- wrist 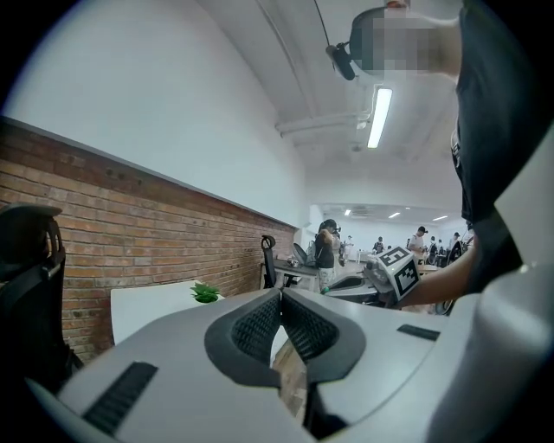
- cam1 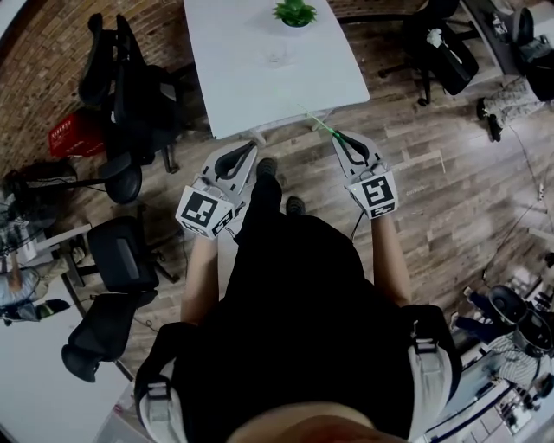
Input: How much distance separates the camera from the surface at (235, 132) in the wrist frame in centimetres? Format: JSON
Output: {"value_cm": 105.7}
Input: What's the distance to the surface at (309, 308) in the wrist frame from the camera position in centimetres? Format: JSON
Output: {"value_cm": 6.8}
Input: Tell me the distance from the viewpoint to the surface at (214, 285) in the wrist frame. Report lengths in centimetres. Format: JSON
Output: {"value_cm": 110.0}
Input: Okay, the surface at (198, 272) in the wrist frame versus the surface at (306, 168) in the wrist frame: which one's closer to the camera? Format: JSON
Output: {"value": "surface at (198, 272) in the wrist frame"}
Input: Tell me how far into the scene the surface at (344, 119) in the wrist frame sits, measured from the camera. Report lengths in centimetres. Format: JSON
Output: {"value_cm": 139.6}
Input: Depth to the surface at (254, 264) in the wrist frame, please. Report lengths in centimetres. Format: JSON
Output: {"value_cm": 173.1}
